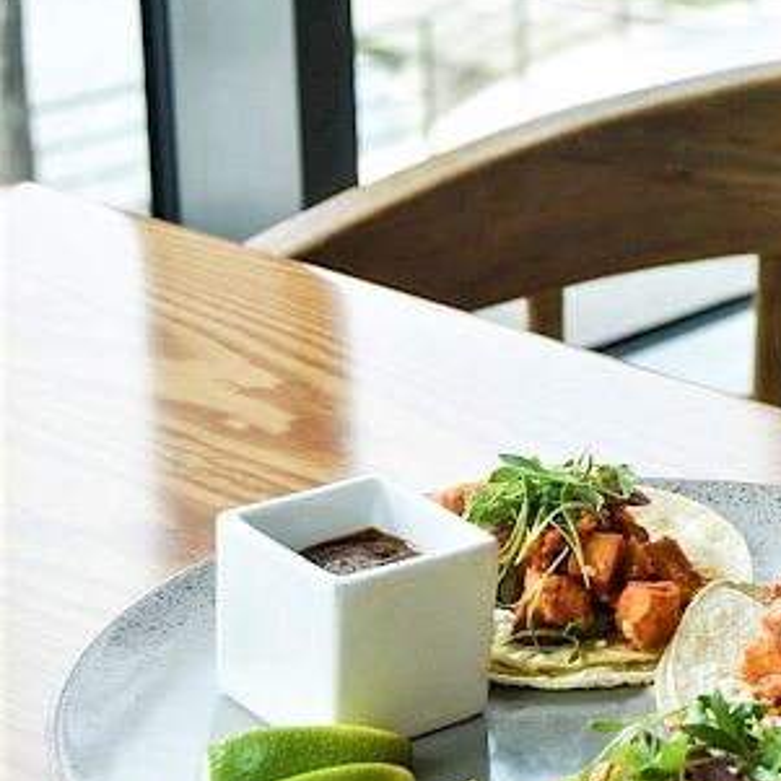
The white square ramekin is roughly 6cm across.
